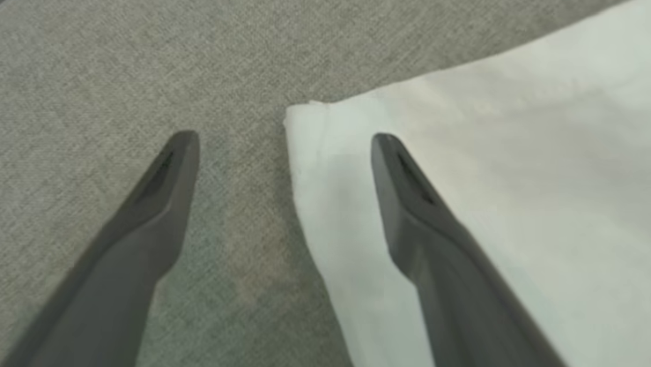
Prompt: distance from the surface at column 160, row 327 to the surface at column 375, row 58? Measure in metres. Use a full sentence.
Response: The surface at column 375, row 58 lies at a distance from the surface at column 160, row 327 of about 0.10 m.

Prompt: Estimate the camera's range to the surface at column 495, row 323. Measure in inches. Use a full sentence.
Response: The camera sees the surface at column 495, row 323 at a depth of 3 in.

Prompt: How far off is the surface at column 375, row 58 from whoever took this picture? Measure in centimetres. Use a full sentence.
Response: Seen from the camera, the surface at column 375, row 58 lies at a depth of 13 cm.

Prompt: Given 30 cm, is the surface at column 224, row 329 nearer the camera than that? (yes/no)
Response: Yes

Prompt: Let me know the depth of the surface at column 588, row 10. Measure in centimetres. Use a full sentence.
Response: The distance from the camera to the surface at column 588, row 10 is 13 cm.

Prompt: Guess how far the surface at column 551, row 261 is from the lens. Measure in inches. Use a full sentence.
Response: The estimated depth of the surface at column 551, row 261 from the camera is 5 in.

